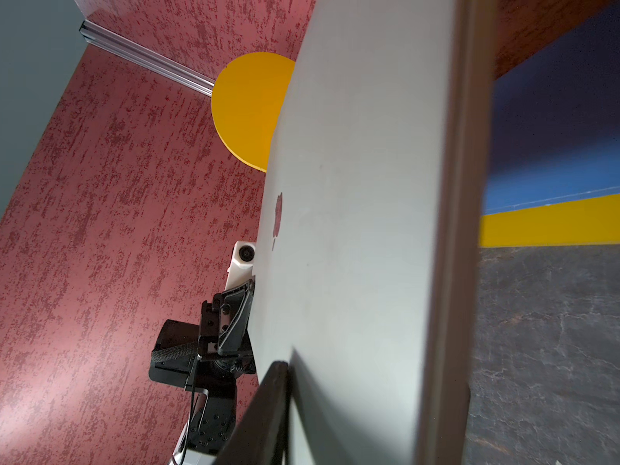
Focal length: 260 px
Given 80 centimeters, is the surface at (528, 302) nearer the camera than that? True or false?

true

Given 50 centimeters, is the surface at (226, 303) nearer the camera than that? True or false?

true

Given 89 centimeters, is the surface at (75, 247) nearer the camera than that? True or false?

true

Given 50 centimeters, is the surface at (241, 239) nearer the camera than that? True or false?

false

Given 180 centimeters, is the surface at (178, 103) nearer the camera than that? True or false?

true

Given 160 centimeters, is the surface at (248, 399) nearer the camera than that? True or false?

true

